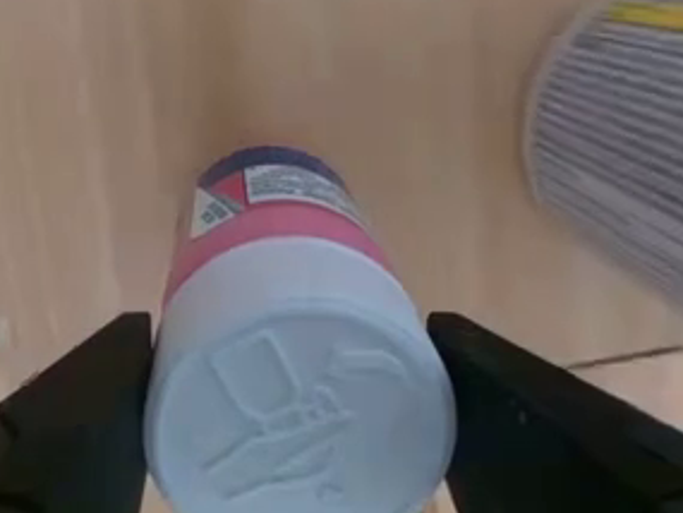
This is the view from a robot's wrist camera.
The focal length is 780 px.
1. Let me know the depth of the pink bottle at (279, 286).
93 millimeters
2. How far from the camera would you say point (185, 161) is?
171 millimeters
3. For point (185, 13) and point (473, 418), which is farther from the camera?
point (185, 13)
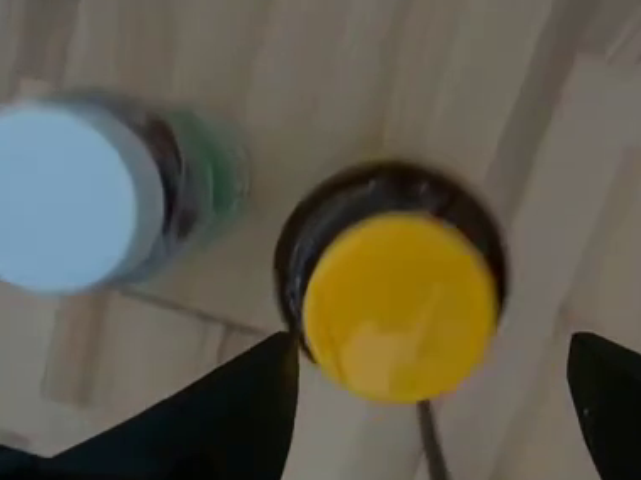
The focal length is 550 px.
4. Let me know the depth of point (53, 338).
336 millimeters
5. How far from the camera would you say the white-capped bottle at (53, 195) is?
153 millimeters
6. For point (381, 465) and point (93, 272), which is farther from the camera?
point (381, 465)
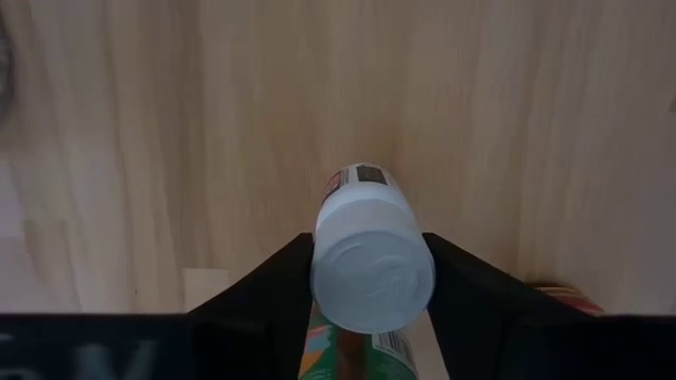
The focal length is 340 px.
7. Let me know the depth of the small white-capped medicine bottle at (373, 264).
85 millimeters
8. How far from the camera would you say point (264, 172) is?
158 millimeters
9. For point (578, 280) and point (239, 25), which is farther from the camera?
point (578, 280)
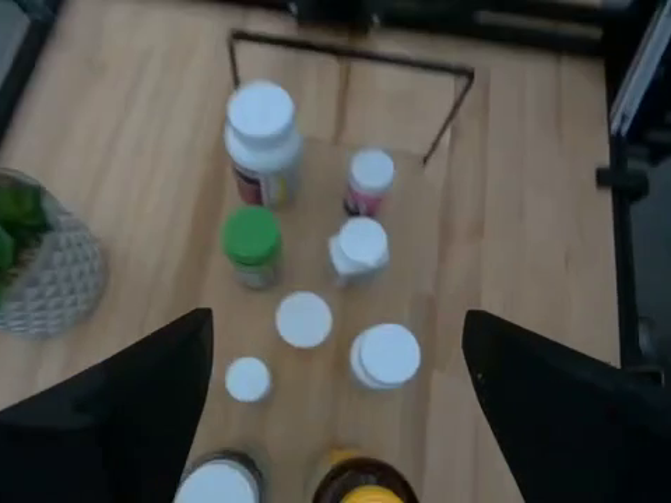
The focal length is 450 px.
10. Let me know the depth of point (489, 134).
572 millimeters
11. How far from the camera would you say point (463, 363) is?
476 millimeters
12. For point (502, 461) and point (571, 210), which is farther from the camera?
point (571, 210)
